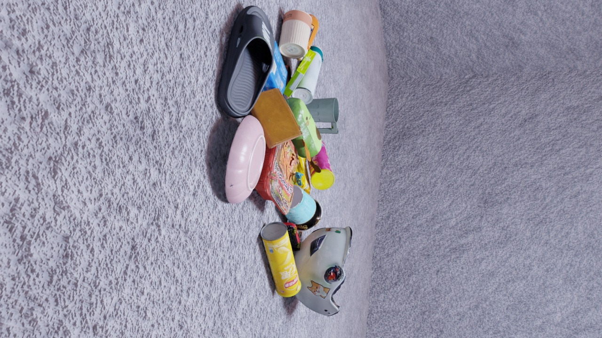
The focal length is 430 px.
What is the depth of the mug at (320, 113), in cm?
145.4
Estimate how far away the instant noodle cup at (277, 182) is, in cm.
107.2
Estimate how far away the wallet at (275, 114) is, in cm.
101.3
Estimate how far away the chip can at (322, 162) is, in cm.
135.9
